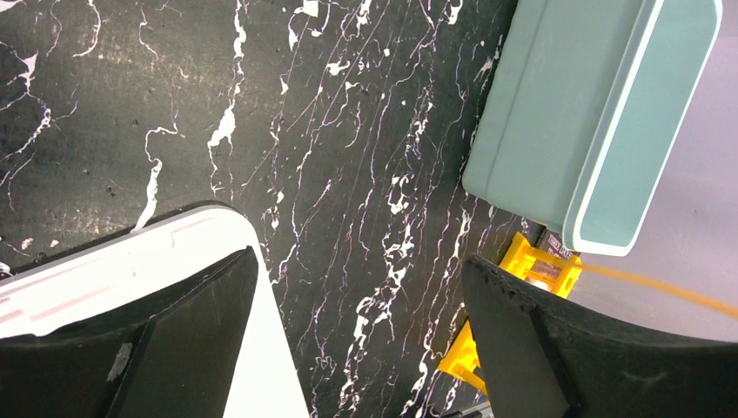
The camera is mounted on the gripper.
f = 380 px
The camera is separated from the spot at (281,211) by 30.1 cm.
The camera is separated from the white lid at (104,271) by 22.3 cm.
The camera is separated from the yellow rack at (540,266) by 60.1 cm.
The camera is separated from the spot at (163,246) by 23.9 cm.
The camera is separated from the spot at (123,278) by 23.0 cm.
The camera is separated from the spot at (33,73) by 18.7 cm.
